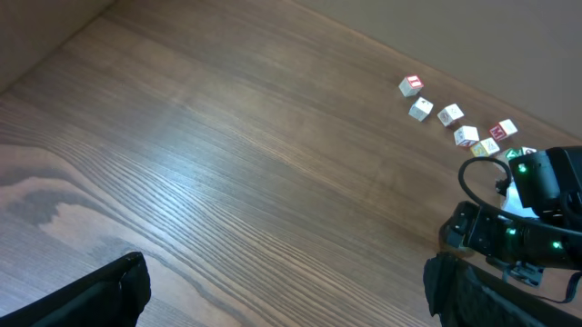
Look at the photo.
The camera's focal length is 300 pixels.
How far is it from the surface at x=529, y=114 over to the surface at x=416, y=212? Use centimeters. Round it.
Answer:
about 40 cm
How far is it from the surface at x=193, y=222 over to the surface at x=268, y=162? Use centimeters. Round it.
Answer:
about 16 cm
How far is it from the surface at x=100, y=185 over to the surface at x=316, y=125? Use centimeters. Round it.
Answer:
about 38 cm
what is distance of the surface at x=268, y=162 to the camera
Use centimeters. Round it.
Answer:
about 52 cm
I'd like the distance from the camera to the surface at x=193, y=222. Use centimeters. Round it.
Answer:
about 46 cm
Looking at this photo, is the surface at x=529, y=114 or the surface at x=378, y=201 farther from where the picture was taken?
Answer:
the surface at x=529, y=114
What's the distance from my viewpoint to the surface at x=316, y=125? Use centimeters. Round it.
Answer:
about 56 cm
